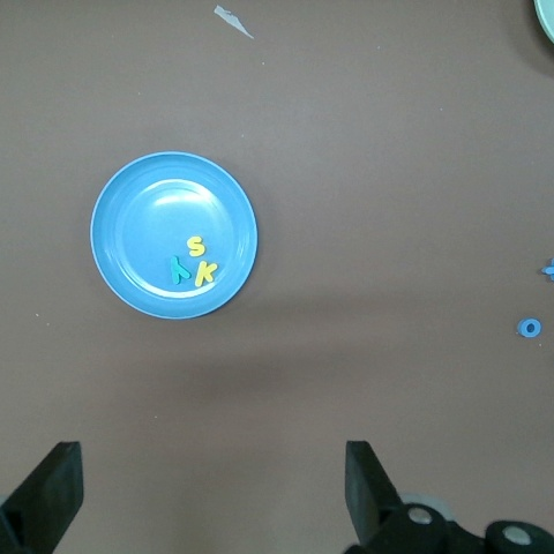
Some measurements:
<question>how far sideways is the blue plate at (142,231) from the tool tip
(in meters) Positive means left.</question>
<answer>0.113</answer>
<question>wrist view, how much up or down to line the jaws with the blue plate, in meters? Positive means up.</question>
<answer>0.090</answer>
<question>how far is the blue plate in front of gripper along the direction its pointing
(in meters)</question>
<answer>0.389</answer>
